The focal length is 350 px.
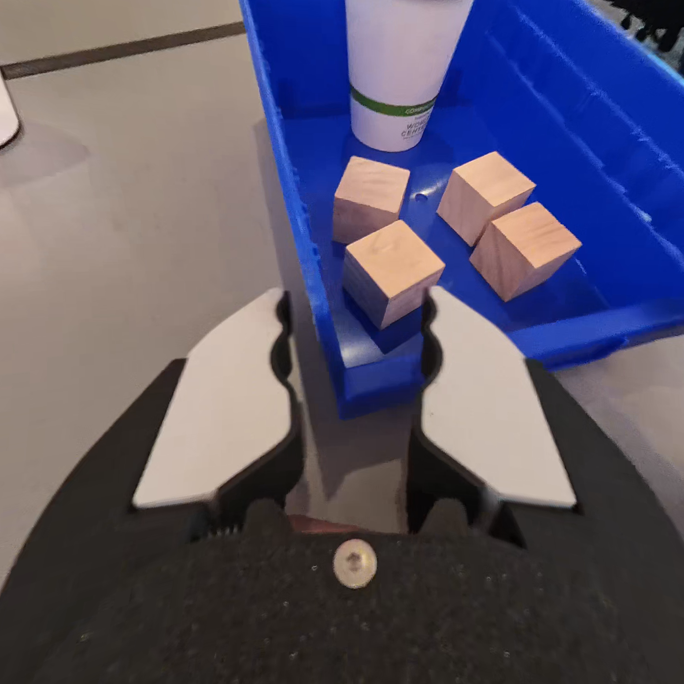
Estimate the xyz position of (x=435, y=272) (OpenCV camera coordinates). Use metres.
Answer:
(0.050, -0.038, 0.184)

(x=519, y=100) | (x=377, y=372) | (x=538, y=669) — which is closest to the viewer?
(x=538, y=669)

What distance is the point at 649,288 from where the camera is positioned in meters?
0.20

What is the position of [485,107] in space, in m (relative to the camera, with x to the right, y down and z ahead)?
(0.128, -0.211, 0.295)

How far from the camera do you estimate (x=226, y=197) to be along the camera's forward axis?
9.94 inches

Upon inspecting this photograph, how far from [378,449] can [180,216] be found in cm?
20.0

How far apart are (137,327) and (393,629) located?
0.682 ft

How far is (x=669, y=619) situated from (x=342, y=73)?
35.6cm

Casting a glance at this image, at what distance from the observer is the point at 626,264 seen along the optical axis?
20.7cm

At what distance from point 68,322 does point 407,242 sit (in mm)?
195

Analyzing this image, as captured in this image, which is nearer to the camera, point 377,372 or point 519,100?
point 377,372

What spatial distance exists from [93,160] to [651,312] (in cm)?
36.7

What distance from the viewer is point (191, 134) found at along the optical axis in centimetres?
27.9

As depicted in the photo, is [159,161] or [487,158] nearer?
[487,158]

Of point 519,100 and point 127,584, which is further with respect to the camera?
point 519,100

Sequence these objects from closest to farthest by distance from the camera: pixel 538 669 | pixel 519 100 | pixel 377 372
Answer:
pixel 538 669 < pixel 377 372 < pixel 519 100

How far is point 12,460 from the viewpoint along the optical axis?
0.581ft

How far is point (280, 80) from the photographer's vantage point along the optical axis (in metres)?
0.27

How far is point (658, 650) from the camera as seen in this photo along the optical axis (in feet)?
0.15

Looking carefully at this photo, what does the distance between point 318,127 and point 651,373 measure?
29.9 cm

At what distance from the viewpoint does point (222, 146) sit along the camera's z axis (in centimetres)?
27.5

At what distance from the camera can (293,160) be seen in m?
0.27

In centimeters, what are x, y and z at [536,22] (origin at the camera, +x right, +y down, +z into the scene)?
(14.1, -23.3, 23.2)
